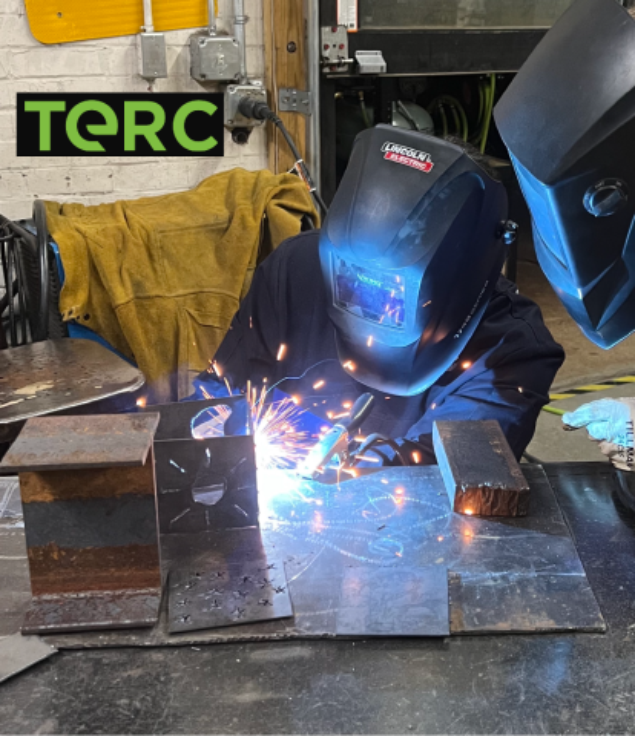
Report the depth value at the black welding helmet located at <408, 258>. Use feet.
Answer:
Depth: 5.0 feet.
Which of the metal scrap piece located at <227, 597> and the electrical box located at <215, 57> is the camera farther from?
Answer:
The more distant is the electrical box.
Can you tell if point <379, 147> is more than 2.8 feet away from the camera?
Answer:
yep
